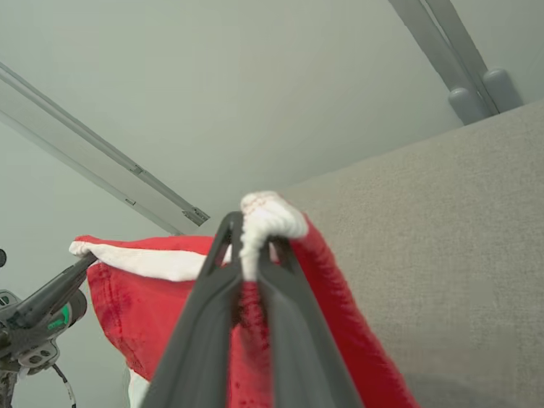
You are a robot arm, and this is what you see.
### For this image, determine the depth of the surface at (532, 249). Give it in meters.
It's roughly 0.292 meters from the lens.

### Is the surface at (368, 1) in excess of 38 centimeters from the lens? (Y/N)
Y

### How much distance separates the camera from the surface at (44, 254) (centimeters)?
I'd estimate 98.7 centimeters.

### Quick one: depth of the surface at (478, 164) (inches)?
14.8 inches.

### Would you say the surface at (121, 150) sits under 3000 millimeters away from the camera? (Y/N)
Y

